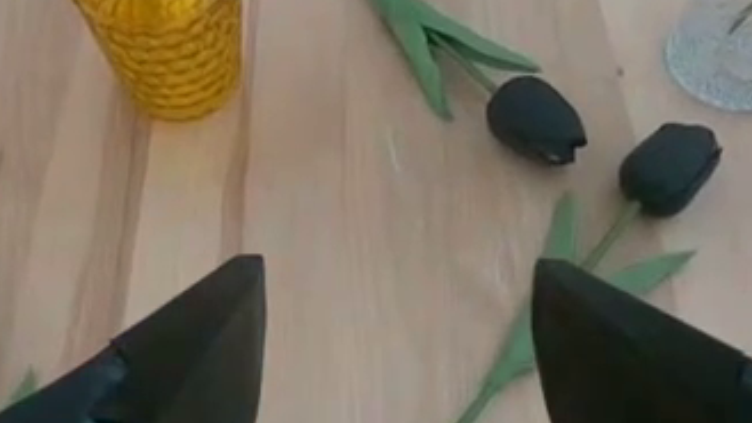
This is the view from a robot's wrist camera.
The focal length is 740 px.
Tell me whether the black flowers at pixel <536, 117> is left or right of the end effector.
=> right
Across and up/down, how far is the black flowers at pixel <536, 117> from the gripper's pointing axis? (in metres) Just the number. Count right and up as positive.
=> (0.077, -0.042)
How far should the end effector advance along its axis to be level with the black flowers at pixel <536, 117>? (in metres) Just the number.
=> 0.213
